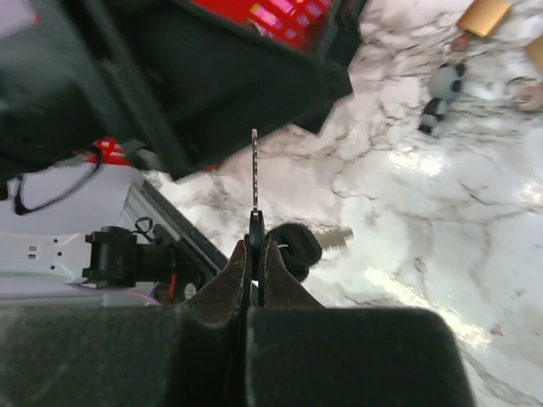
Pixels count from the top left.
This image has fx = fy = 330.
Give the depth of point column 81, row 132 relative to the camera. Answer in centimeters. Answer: That's 14.9 centimeters.
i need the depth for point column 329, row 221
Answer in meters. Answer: I'd estimate 0.350 meters.
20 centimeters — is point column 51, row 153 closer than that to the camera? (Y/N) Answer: Y
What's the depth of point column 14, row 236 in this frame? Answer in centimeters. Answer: Around 40.6 centimeters.
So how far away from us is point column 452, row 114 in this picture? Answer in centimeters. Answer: The camera is 27.5 centimeters from point column 452, row 114.
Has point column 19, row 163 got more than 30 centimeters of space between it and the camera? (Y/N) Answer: N
